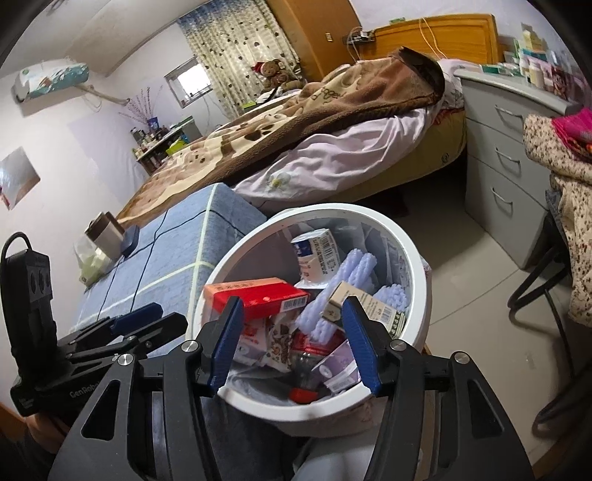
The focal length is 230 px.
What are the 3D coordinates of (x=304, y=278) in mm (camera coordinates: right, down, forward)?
(17, 40, 277)

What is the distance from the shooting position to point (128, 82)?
68.42 inches

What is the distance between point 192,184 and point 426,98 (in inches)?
34.40

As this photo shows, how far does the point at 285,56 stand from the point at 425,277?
2.752 meters

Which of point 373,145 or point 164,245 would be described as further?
point 373,145

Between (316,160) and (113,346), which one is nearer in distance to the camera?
(113,346)

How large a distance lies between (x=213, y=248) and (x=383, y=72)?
0.826m

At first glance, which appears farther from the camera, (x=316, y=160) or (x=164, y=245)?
(x=316, y=160)

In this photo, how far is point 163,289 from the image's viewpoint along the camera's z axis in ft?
1.020

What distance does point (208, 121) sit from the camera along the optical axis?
7.821 ft

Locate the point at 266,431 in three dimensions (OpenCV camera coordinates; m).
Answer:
(-0.028, 0.223, 0.204)

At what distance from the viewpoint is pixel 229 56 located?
6.081 ft

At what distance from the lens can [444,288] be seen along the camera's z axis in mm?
600

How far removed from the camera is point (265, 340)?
0.720ft

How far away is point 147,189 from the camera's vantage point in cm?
111.7

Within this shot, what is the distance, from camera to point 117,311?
0.332 metres

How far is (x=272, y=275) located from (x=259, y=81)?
105.11 inches

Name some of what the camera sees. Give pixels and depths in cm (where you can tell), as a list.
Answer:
- small green box [364,303]
- cup [105,233]: 47.7 cm
- dark case [129,236]: 52.6 cm
- milk carton [318,255]: 25.7 cm
